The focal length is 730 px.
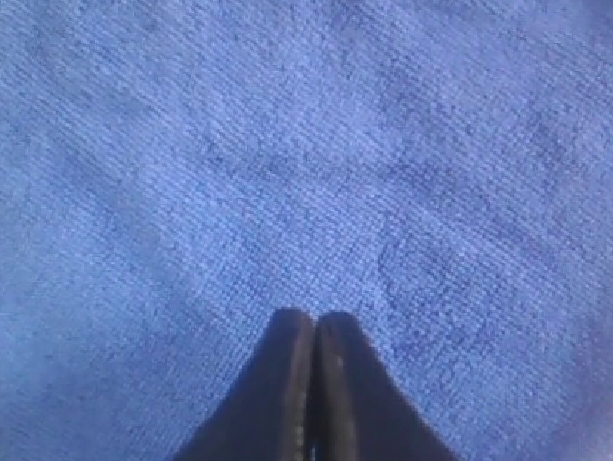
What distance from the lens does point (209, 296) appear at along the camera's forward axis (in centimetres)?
15.3

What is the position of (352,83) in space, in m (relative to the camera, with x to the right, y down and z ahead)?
(0.009, -0.030, 0.145)

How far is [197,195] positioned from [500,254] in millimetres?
63

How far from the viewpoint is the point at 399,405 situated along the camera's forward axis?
89mm

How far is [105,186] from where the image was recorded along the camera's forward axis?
15.1 cm

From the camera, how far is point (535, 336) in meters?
0.15

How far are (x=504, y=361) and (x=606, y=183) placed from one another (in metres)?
0.04

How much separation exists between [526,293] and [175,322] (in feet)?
0.24

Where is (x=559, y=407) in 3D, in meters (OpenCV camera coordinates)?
(0.052, 0.036, 0.152)

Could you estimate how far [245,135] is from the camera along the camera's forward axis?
14.8 cm

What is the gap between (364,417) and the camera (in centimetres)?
8.6

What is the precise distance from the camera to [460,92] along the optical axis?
0.472ft

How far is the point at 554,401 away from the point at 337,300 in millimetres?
49

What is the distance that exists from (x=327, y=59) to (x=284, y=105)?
1.3cm

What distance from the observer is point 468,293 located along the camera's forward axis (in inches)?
5.92

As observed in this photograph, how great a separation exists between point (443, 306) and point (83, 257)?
75 mm

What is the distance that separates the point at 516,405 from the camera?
153 mm

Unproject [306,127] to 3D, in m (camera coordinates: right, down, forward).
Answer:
(0.000, -0.021, 0.146)
